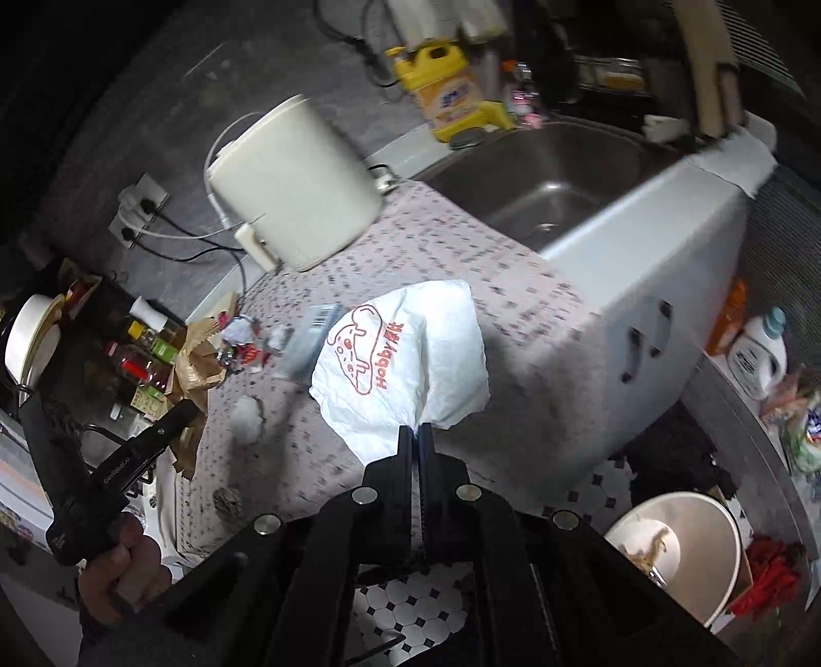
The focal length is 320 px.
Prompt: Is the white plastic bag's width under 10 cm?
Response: yes

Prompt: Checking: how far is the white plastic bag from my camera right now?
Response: 13.2 cm

